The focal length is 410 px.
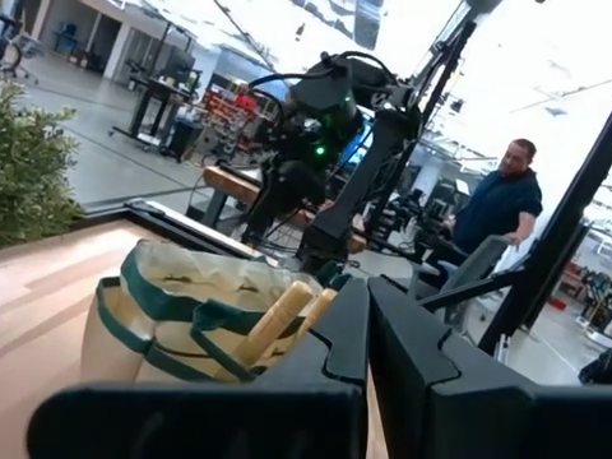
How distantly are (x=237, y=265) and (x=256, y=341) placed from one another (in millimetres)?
153

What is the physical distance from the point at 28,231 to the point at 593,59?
5.196 metres

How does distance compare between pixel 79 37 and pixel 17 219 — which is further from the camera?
pixel 79 37

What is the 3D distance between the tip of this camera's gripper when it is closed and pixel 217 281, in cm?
32.3

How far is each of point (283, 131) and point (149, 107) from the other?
4951 mm

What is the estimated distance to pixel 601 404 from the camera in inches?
1.30

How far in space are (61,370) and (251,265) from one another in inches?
7.86

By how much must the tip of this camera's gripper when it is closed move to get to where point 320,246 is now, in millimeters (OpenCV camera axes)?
(12, 12, 659)

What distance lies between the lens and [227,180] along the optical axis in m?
2.069

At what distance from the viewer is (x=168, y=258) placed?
0.380m

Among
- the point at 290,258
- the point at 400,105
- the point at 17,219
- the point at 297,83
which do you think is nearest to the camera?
the point at 17,219

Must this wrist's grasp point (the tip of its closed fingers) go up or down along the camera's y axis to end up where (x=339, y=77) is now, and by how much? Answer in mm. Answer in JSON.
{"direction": "up", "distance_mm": 204}

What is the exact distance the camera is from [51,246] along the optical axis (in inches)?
23.47

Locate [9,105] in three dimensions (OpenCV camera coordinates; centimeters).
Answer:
(-23.1, -9.7, 33.3)

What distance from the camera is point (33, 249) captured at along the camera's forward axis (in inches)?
22.53

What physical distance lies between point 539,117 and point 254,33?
3.358 m

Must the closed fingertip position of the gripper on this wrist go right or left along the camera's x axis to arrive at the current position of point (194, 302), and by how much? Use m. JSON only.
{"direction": "left", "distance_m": 0.094}

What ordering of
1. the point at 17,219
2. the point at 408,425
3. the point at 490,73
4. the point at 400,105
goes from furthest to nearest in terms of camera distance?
the point at 490,73, the point at 400,105, the point at 17,219, the point at 408,425

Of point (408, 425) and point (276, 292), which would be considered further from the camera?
point (276, 292)

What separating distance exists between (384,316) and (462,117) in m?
5.079

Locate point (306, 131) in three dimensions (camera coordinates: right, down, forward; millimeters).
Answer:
(1, -129, 548)

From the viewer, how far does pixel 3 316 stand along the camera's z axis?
0.423 m

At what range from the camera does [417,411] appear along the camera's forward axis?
6.5 cm

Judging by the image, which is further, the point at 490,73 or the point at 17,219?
the point at 490,73

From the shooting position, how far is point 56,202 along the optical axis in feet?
1.250

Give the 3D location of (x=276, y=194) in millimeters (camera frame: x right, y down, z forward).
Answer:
(-39, -47, 558)

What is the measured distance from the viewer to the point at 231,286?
42.2cm
